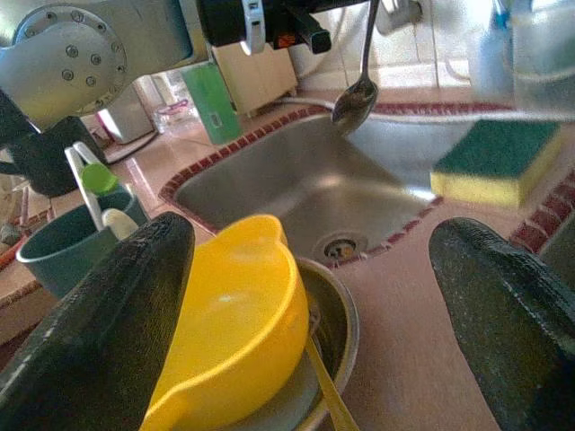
Input: Compute the norm of the vector from pixel 137,214 to the thin utensil handle at 328,396. In millimeters, please. Number only.
Output: 169
Input: Which one is farther, camera-wise: pixel 155,171 or the thin utensil handle at 328,396?
Output: pixel 155,171
Input: Checking: how far is pixel 229,14 from my camera right now (millimeters)? Number only.
Output: 215
Input: Depth reading at pixel 137,214 (millimeters)? Number only.
Output: 244
Input: Which has the larger distance to the camera, pixel 391,116 or pixel 153,275?
Output: pixel 391,116
Input: What's the depth of pixel 274,114 in this frame (millimeters)? Number only.
Output: 689
